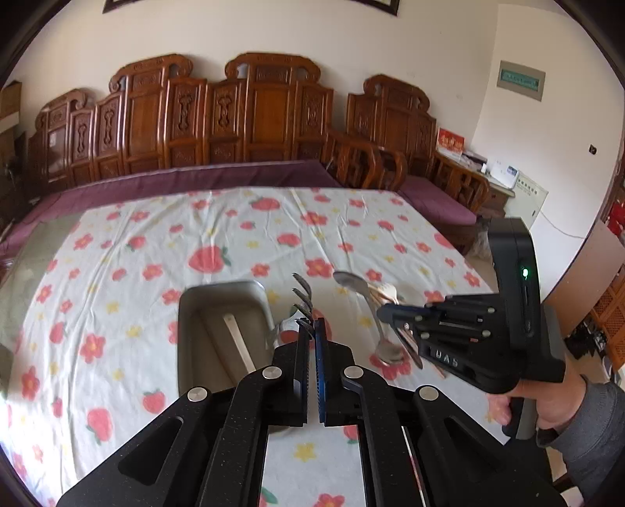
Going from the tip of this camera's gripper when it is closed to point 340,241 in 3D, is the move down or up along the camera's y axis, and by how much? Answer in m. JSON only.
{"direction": "up", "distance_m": 0.088}

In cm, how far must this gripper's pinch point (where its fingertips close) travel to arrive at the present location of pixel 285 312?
24.0

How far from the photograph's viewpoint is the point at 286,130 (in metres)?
1.147

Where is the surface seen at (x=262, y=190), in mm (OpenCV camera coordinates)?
(-144, -217, 666)

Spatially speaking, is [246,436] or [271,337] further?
[271,337]

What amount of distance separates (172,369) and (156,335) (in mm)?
64

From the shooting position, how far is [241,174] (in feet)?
3.336

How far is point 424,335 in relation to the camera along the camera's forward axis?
0.538 feet

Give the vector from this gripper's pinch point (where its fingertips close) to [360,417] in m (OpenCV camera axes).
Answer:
(0.016, 0.016, -0.063)

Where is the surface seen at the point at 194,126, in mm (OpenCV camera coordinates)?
(-611, -723, 984)

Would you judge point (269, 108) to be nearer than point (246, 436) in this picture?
No

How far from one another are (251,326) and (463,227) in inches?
48.14

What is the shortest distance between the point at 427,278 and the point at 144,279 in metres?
0.565

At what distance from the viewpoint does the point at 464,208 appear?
1.152m

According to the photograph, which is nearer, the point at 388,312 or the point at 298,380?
the point at 298,380

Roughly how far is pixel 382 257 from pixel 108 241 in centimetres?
63.9

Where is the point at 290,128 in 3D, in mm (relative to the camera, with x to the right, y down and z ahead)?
(-116, -742, 1143)

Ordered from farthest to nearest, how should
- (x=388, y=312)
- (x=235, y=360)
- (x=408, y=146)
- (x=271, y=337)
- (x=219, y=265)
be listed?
(x=408, y=146) → (x=219, y=265) → (x=271, y=337) → (x=235, y=360) → (x=388, y=312)

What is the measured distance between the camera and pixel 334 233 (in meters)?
0.548

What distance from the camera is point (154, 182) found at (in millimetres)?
890

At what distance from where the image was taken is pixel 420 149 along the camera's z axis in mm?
1397

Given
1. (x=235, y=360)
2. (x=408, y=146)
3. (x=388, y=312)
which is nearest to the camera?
(x=388, y=312)

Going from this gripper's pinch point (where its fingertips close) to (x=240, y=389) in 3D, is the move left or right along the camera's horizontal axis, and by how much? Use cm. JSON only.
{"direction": "left", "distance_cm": 2.3}

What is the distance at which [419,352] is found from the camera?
0.161m

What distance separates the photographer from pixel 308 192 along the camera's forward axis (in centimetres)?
69.8

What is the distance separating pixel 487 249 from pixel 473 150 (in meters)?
0.862

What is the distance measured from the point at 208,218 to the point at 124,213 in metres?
0.269
